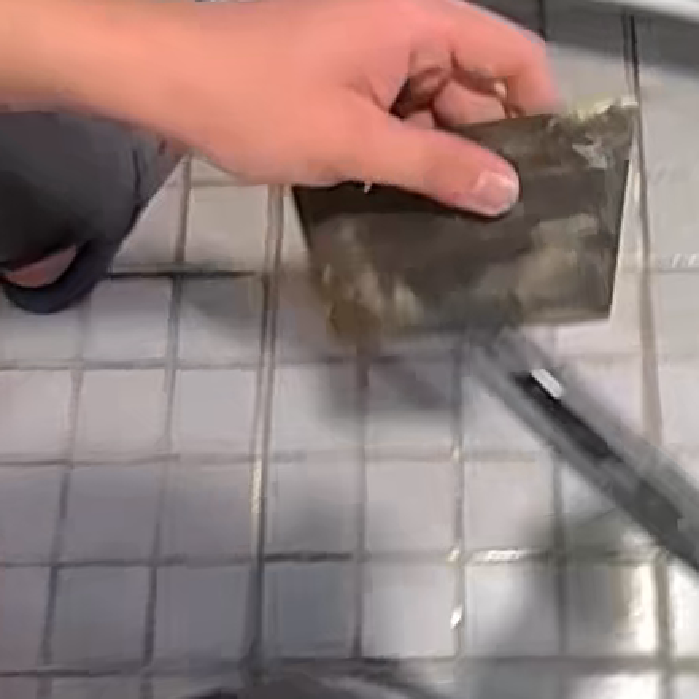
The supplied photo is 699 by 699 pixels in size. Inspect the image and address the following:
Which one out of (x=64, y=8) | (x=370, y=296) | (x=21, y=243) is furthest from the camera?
(x=21, y=243)

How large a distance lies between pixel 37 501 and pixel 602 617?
1.529 feet

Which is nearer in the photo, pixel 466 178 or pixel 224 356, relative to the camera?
pixel 466 178

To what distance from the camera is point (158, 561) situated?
91.1 cm

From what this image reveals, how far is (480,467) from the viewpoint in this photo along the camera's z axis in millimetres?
876

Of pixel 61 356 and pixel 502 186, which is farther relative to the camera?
pixel 61 356

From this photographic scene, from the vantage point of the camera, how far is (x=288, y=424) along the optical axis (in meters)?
0.917

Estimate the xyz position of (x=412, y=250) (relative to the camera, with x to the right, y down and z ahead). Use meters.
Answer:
(0.024, -0.037, 0.395)

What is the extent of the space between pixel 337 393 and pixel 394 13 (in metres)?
0.599

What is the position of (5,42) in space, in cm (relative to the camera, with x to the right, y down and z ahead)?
(-10.4, -9.5, 33.6)

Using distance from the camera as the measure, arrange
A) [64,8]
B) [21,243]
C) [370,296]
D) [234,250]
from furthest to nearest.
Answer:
1. [234,250]
2. [21,243]
3. [370,296]
4. [64,8]

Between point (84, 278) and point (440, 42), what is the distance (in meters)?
0.644

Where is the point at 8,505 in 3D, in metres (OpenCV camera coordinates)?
(-0.273, 0.123, 0.943)

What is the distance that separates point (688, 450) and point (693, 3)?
36.1cm

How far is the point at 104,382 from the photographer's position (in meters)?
0.948

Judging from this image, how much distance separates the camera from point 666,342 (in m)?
0.892

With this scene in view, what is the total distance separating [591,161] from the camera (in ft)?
1.134

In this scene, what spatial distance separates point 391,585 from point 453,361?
18.3 cm

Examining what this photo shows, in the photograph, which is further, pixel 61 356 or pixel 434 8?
pixel 61 356

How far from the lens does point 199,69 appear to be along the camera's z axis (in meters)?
0.336

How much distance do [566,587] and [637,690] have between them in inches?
3.56

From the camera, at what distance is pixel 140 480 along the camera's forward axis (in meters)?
0.930

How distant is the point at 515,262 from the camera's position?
377mm
